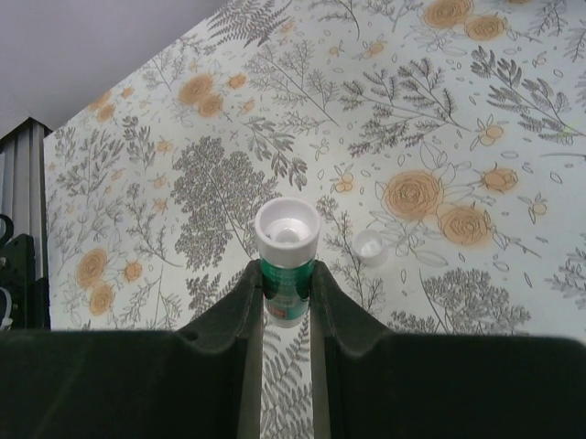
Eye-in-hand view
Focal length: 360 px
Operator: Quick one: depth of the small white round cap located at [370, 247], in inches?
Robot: Close to 9.7 in.
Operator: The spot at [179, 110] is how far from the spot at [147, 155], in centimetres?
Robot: Around 6.2 cm.
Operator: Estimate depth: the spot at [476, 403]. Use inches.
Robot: I'd say 1.2 in.
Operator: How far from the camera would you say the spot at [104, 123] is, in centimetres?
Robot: Looks like 45.0 cm.
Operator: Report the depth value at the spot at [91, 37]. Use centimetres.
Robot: Its depth is about 47.2 cm.
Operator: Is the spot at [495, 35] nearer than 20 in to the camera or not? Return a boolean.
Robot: True
